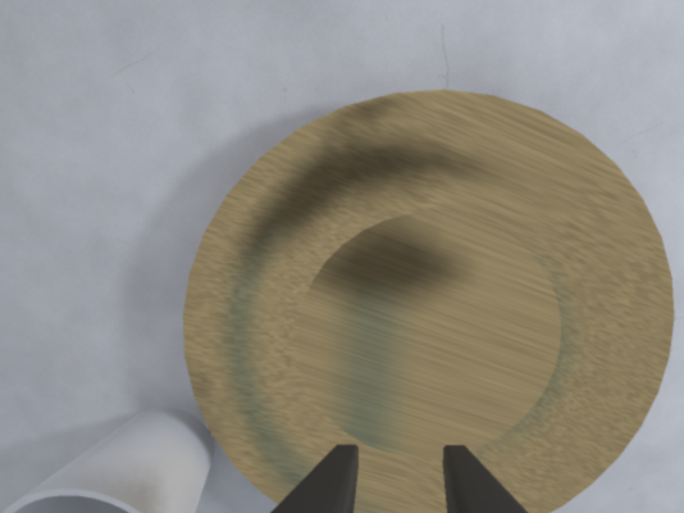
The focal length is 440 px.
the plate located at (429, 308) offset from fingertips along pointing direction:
3.9 inches
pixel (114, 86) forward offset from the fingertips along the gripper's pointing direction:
3.8 inches
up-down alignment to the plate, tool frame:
Up 0.5 inches
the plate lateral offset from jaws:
Right 0.6 inches
